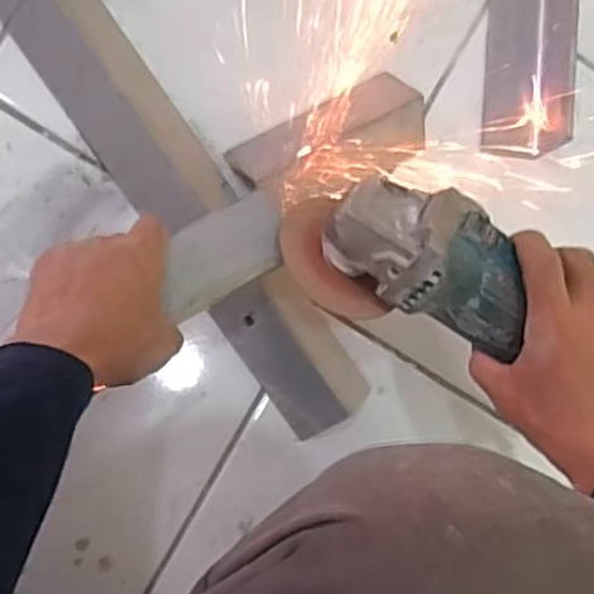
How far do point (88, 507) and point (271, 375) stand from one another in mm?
166

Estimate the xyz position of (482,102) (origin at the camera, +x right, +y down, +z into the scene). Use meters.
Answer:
(0.151, -0.158, 0.639)

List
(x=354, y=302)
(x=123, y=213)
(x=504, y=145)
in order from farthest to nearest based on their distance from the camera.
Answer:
1. (x=504, y=145)
2. (x=123, y=213)
3. (x=354, y=302)

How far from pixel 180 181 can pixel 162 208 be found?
0.03 meters

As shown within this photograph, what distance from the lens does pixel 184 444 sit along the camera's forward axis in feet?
1.79

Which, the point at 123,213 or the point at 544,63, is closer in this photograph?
the point at 123,213

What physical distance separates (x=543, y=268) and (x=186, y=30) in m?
0.33

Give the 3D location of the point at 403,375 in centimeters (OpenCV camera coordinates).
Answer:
(8.2, 6.4, 59.1)

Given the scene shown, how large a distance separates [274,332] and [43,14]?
278 mm

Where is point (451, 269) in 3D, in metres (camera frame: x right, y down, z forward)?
(0.087, -0.014, 0.434)

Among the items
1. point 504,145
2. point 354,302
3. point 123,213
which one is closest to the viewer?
point 354,302

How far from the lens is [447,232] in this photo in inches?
17.08

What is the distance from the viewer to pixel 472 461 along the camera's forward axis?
0.751 feet

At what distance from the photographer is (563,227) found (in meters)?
0.64

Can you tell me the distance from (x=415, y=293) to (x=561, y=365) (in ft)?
0.30

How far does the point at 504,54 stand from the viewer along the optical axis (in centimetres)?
64.4

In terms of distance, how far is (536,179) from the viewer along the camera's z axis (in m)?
0.63

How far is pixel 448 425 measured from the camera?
0.59 metres

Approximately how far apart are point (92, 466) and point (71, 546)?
61mm

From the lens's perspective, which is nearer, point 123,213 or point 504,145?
point 123,213

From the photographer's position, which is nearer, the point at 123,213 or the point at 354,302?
the point at 354,302

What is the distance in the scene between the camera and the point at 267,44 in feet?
1.92

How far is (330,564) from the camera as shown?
0.19 metres
